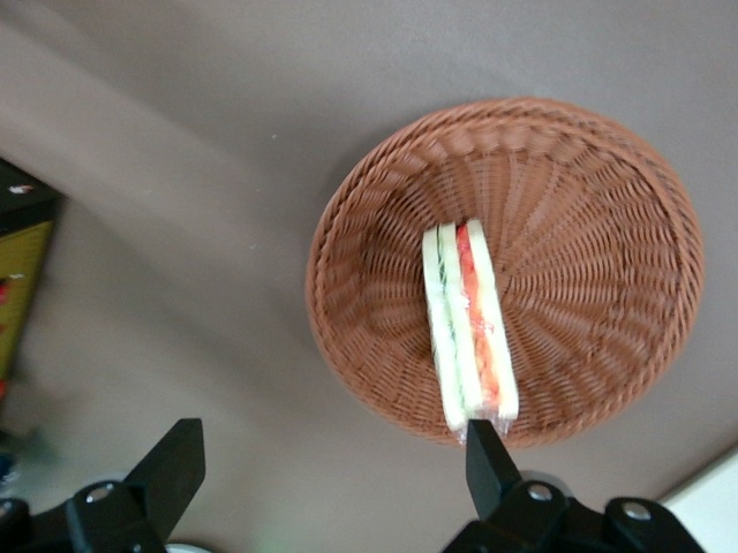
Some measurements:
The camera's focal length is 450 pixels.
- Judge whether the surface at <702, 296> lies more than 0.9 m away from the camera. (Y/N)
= N.
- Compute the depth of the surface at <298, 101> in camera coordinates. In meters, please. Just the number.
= 0.353
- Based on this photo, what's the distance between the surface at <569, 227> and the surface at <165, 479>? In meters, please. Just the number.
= 0.331
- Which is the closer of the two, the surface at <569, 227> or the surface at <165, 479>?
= surface at <165, 479>
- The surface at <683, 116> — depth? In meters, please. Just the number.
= 0.327
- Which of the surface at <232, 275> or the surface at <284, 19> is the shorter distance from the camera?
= surface at <284, 19>
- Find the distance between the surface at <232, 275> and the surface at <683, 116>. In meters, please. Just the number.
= 0.390
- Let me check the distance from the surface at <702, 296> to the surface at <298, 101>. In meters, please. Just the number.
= 0.376
